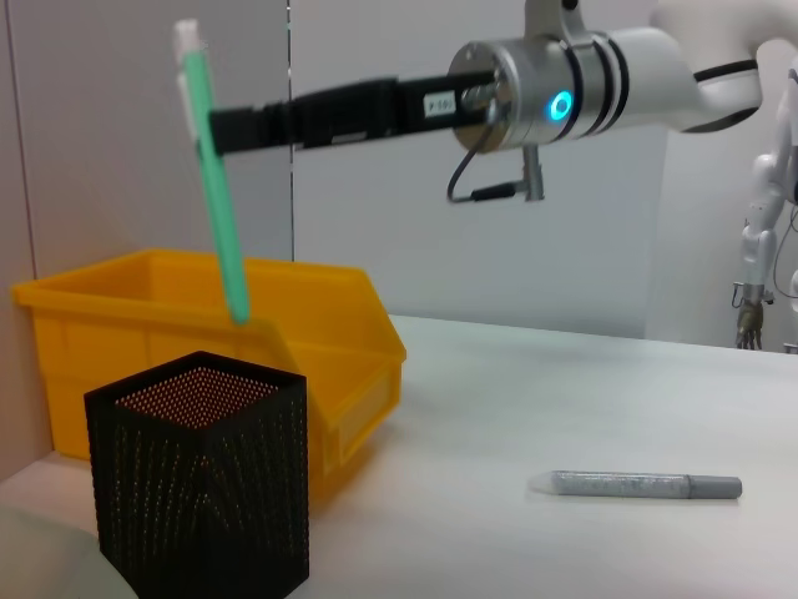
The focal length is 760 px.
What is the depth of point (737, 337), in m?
2.458
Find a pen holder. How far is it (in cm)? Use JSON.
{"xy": [197, 439], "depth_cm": 30.6}
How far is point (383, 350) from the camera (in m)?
0.550
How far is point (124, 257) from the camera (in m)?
0.570
